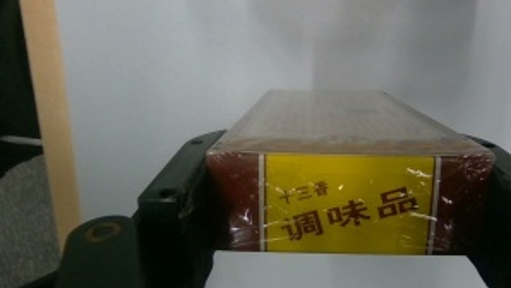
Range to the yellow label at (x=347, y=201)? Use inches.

Depth: 3.1 in.

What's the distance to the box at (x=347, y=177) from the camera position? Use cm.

Somewhere near 7.8 cm.

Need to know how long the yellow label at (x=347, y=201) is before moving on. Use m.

It measures roughly 0.035 m.

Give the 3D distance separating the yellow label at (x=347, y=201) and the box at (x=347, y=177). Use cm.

Estimated: 0.5 cm.

